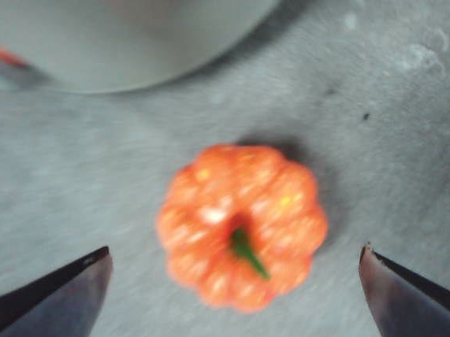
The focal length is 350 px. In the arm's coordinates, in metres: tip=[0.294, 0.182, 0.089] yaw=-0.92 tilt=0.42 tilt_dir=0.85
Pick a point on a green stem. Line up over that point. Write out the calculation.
Green stem: at (240, 244)
Spot straight below the gripper: (242, 246)
Error right in the picture ≈ -0.001 m
Error up in the picture ≈ 0.001 m
Picture right, in the arm's axes = (cos(yaw), sin(yaw)) = (cos(-0.92), sin(-0.92)) = (0.606, -0.796)
Picture up, in the arm's axes = (-sin(yaw), cos(yaw)) = (0.796, 0.606)
Move = error right * picture right + error up * picture up = -0.001 * (0.606, -0.796) + 0.001 * (0.796, 0.606) = (0.000, 0.001) m
New position = tip + move = (0.294, 0.182) + (0.000, 0.001) = (0.294, 0.183) m
Length of the move = sqrt(0.000^2 + 0.001^2) = 0.001 m
Lined up before moving (within 0.02 m)? 0.001 < 0.02, so yes
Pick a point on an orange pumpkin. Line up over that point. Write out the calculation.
Orange pumpkin: at (242, 222)
Spot straight below the gripper: (242, 246)
Error right in the picture ≈ -0.001 m
Error up in the picture ≈ 0.011 m
Picture right, in the arm's axes = (cos(yaw), sin(yaw)) = (cos(-0.92), sin(-0.92)) = (0.606, -0.796)
Picture up, in the arm's axes = (-sin(yaw), cos(yaw)) = (0.796, 0.606)
Move = error right * picture right + error up * picture up = -0.001 * (0.606, -0.796) + 0.011 * (0.796, 0.606) = (0.008, 0.007) m
New position = tip + move = (0.294, 0.182) + (0.008, 0.007) = (0.302, 0.189) m
Length of the move = sqrt(0.008^2 + 0.007^2) = 0.011 m
Lined up before moving (within 0.02 m)? 0.011 < 0.02, so yes
